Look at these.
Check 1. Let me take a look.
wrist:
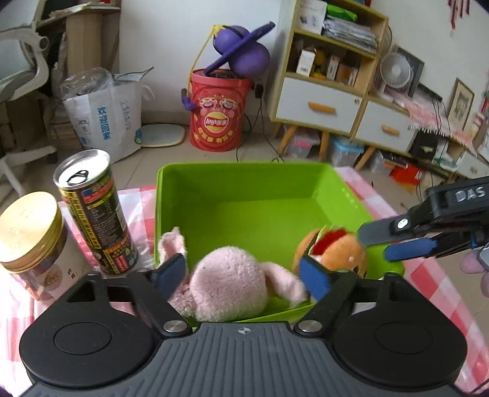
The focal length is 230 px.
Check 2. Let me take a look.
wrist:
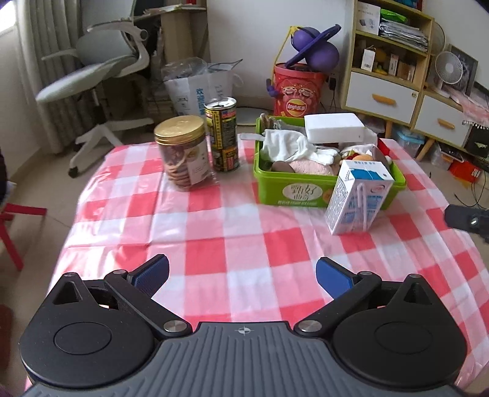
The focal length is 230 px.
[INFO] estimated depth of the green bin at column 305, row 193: 33 centimetres.
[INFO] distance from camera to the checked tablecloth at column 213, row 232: 33 centimetres.
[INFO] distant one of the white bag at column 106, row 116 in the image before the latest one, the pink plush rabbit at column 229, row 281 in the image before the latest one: The white bag.
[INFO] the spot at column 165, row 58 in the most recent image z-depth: 100 centimetres.
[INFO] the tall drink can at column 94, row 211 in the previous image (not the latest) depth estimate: 16 centimetres.
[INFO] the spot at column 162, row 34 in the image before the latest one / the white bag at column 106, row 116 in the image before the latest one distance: 51 centimetres.
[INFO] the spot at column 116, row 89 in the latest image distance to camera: 136 centimetres.
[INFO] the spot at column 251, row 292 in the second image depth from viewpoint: 26 centimetres.
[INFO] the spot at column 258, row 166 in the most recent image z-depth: 33 centimetres.
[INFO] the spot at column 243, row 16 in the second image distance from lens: 97 centimetres.
